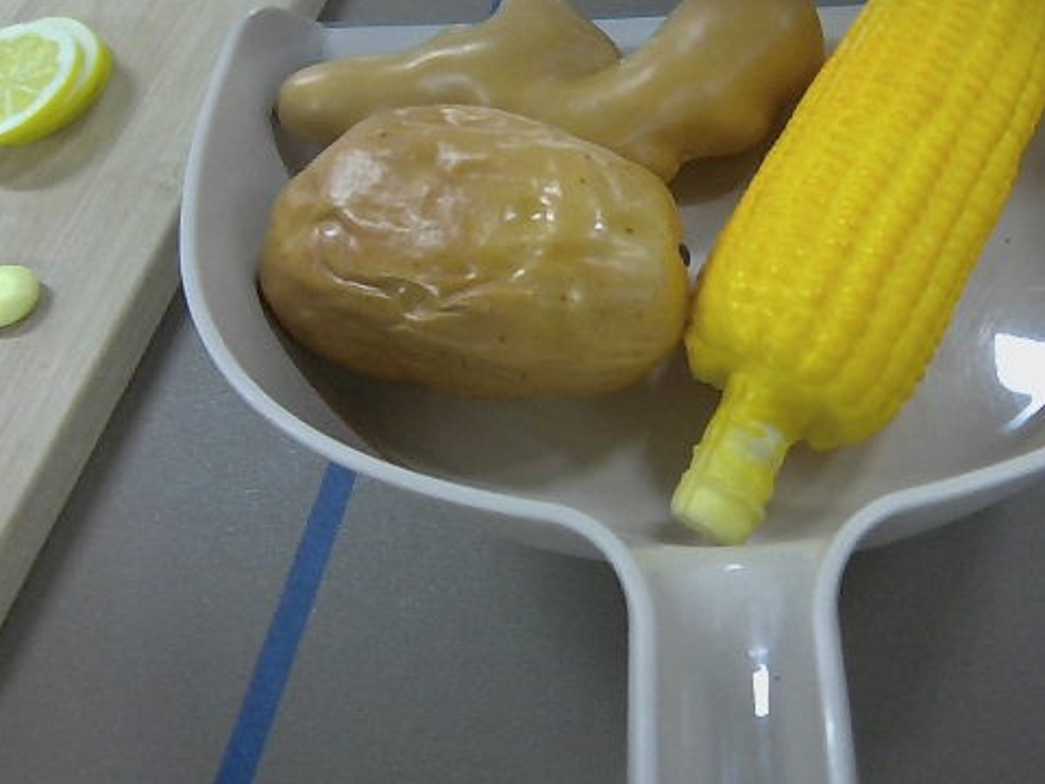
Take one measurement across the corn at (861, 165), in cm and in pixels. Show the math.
Real size ≈ 4.9 cm
Edges: (786, 127), (991, 230)
Apparent size = √((991 − 786)² + (230 − 127)²) = 229 px
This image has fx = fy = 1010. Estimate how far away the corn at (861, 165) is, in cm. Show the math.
Depth = focal length × real size / apparent size = 1010 × 4.9 / 229 = 21.6 cm
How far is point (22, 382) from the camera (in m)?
0.32
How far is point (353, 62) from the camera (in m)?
0.24
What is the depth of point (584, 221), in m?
0.20
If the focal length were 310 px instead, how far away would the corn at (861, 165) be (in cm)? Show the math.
Depth = focal length × real size / apparent size = 310 × 4.9 / 229 = 6.6 cm
